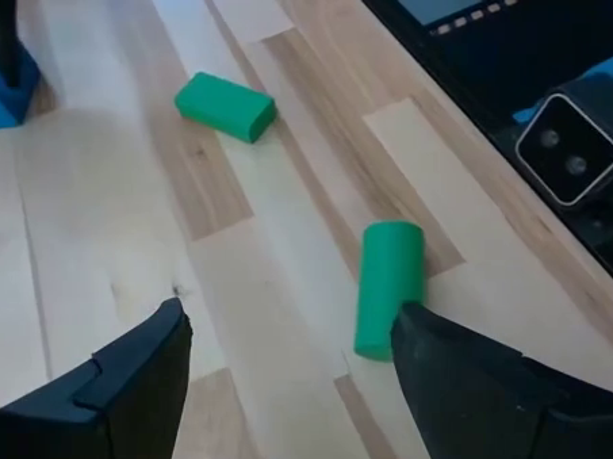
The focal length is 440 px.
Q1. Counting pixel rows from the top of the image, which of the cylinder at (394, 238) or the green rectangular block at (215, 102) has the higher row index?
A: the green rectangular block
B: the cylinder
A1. B

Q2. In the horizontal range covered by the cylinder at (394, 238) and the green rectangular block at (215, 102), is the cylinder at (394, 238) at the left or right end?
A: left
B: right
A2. B

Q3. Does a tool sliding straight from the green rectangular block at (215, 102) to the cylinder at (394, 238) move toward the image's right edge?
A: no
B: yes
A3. B

